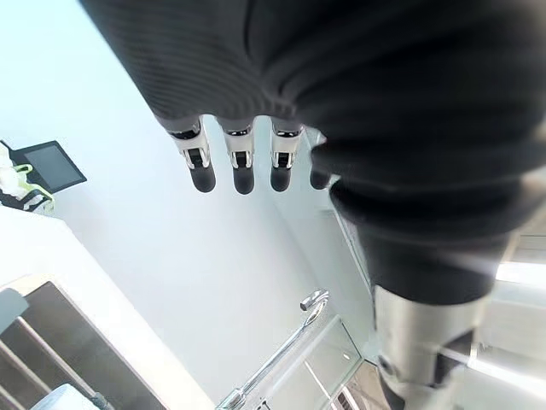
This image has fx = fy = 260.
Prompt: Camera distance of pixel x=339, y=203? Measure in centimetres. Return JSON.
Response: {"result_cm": 7}

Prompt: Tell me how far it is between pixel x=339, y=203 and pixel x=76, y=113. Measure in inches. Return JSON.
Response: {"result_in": 71}

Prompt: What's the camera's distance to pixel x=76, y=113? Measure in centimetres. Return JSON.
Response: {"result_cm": 138}

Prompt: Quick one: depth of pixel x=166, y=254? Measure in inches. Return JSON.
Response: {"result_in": 62}

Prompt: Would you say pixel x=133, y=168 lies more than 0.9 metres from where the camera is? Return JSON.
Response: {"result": true}

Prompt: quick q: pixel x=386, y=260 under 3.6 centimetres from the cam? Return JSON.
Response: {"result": false}

